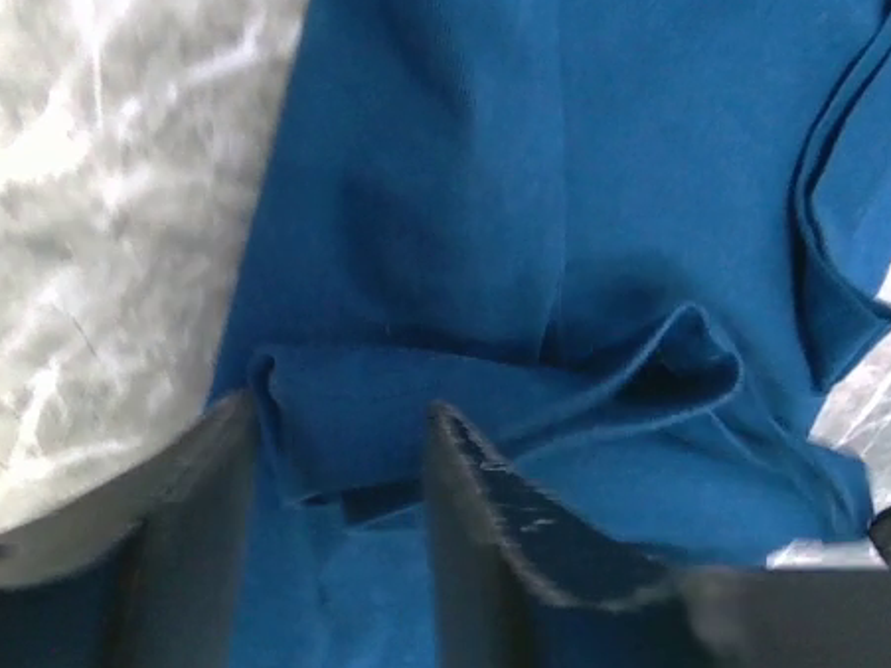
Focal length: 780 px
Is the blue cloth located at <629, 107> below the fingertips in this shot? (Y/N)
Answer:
N.
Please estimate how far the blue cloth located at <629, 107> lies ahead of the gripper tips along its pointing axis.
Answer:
3.4 inches ahead.
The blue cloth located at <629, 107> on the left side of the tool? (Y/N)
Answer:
N
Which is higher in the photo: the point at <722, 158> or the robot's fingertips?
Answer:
In the photo, the point at <722, 158> appears higher than the robot's fingertips.
